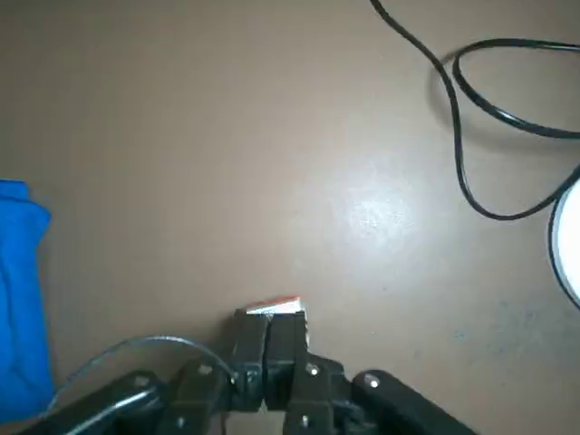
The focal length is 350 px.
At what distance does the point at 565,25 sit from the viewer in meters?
0.262

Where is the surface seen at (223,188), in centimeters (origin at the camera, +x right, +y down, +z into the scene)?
(-5.3, -2.5, 26.8)

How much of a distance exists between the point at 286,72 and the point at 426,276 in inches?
7.38

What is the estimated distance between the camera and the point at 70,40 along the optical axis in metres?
0.279

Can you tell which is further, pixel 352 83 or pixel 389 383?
pixel 352 83

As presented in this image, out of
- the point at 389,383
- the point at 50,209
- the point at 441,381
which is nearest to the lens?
the point at 389,383

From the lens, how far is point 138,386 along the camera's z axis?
9.0cm

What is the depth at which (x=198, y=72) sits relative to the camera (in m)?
0.273

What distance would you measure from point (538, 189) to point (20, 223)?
38.3 centimetres

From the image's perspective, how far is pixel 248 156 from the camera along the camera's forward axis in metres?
0.268

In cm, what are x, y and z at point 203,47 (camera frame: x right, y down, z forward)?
(-7.0, -13.6, 27.3)

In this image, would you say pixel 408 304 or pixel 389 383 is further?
pixel 408 304

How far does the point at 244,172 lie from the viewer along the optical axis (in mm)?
268

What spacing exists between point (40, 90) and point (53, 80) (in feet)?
0.045

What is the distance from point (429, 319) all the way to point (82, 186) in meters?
0.284

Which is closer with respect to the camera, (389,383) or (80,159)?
(389,383)

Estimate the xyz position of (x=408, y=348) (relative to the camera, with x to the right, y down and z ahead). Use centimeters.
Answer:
(8.5, 9.3, 25.6)

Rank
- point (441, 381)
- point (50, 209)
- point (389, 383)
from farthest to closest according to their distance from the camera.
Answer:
point (50, 209)
point (441, 381)
point (389, 383)

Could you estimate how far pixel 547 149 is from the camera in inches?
10.14

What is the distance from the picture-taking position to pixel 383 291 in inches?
10.20

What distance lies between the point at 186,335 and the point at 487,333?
223mm

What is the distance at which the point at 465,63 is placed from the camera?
264 millimetres

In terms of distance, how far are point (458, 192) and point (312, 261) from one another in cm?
12.0
